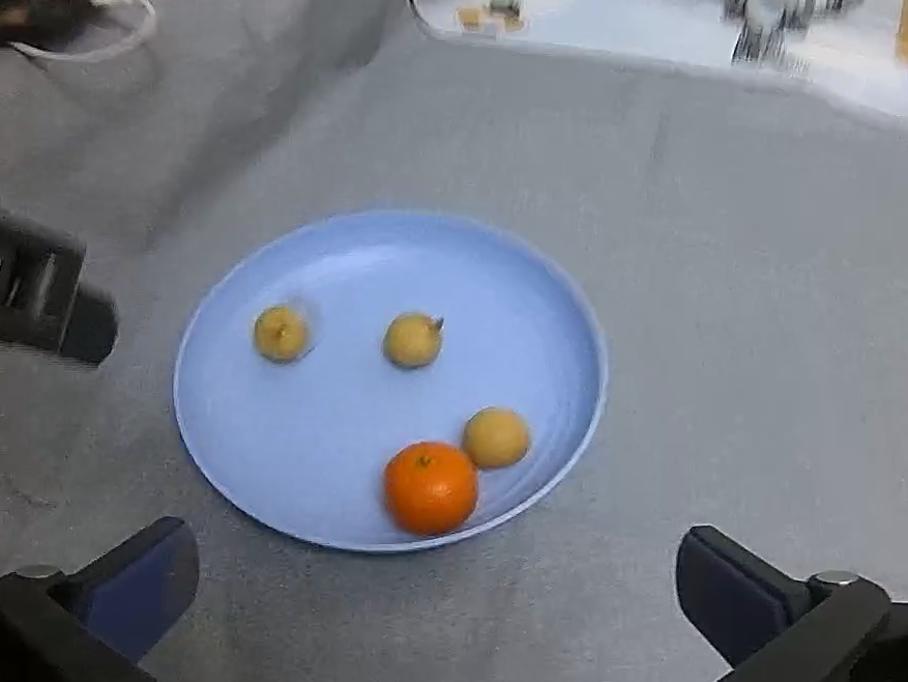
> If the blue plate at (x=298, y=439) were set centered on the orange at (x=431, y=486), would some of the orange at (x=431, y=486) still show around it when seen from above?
no
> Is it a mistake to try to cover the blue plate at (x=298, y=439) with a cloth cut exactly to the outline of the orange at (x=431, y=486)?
yes
